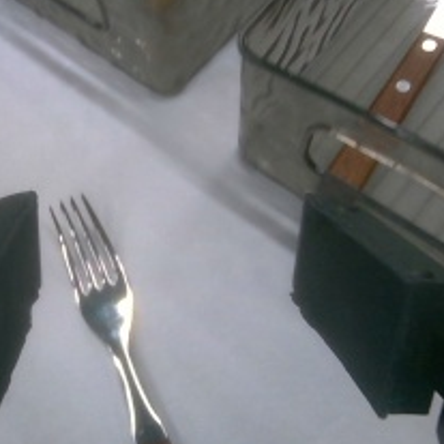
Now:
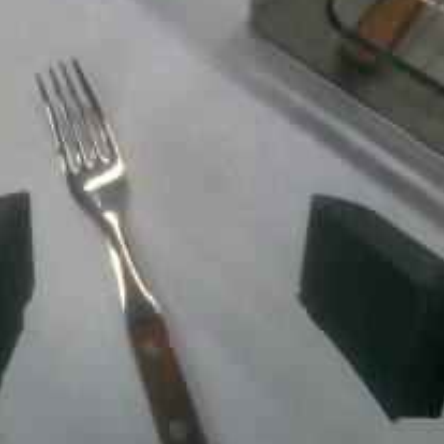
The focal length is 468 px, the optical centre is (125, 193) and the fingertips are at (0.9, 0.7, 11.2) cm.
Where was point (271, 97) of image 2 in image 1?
[263, 222]
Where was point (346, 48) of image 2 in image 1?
[325, 184]
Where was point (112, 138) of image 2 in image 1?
[121, 267]
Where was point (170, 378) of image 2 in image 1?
out of view
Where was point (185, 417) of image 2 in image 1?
out of view
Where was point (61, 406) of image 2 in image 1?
out of view
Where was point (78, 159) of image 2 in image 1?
[89, 287]
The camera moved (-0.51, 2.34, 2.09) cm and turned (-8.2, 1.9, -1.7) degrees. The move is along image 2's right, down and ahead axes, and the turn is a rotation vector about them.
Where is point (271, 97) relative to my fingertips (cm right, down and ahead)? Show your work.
Same point in image 1: (263, 222)
Lens distortion: small
With the camera's turn undone = (263, 222) rotated by (8.2, -1.9, 1.7) degrees = (246, 159)
Shift in y = 159 − 97 = 62 px
Pixels from centre = 159 − 193 = -34 px
Depth = (focal length × move down − pixels from centre × move ahead) ÷ shift = (468 × 2.34 − (-34) × 2.09) ÷ 62 = (1095.12 − (-71.06)) ÷ 62 = 1166.18 ÷ 62 = 18.8 cm
Right of the camera = (x − centre x) × depth ÷ focal length = (271 − 125) × 18.8 ÷ 468 = 5.9 cm
Down from the camera = (y − centre y) × depth ÷ focal length = (97 − 193) × 18.8 ÷ 468 = -3.9 cm
Offset = (right, down, depth) − fingertips = (5.9, -3.9, 18.8) − (0.9, 0.7, 11.2) = (5.0, -4.6, 7.6) cm
Would closing now pinch that exact spot? no
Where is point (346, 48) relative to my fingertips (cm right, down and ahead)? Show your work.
Same point in image 1: (325, 184)
Lens distortion: small
With the camera's turn undone = (325, 184) rotated by (8.2, -1.9, 1.7) degrees = (310, 123)
Shift in y = 123 − 48 = 75 px
Pixels from centre = 123 − 193 = -70 px
Depth = (focal length × move down − pixels from centre × move ahead) ÷ shift = (468 × 2.34 − (-70) × 2.09) ÷ 75 = (1095.12 − (-146.3)) ÷ 75 = 1241.42 ÷ 75 = 16.6 cm
Right of the camera = (x − centre x) × depth ÷ focal length = (346 − 125) × 16.6 ÷ 468 = 7.8 cm
Down from the camera = (y − centre y) × depth ÷ focal length = (48 − 193) × 16.6 ÷ 468 = -5.1 cm
Offset = (right, down, depth) − fingertips = (7.8, -5.1, 16.6) − (0.9, 0.7, 11.2) = (6.9, -5.8, 5.4) cm
Would closing now pinch that exact spot? no
